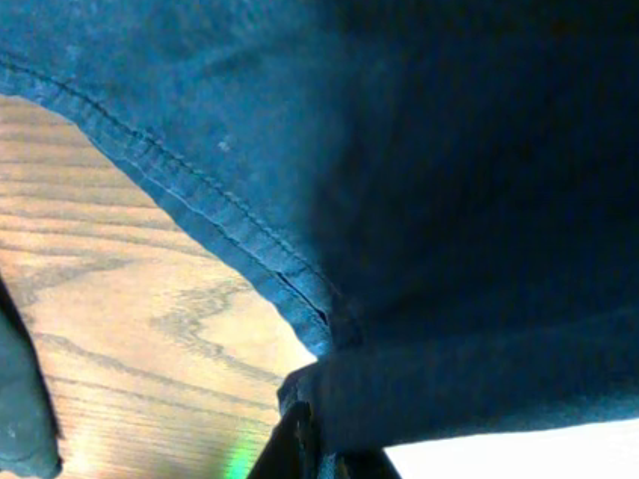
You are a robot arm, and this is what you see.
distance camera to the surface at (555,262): 5 inches
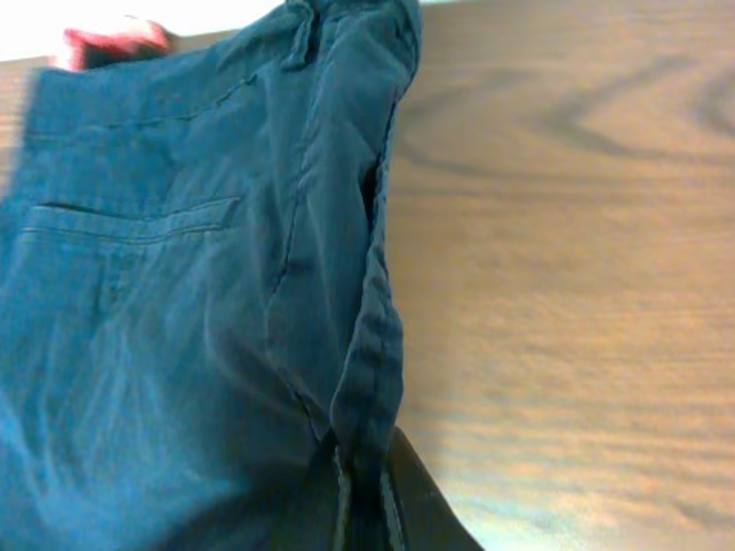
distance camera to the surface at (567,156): 13 inches
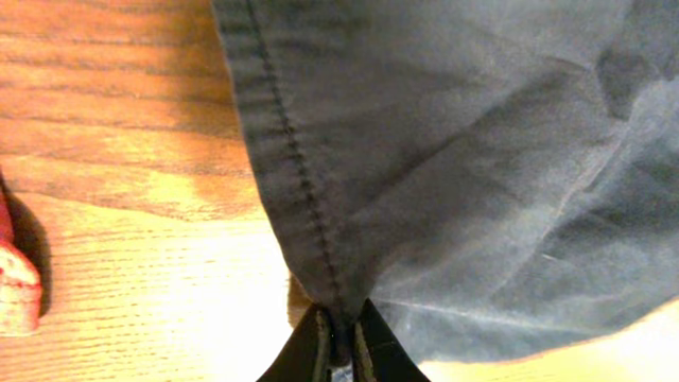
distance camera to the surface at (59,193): 5 inches
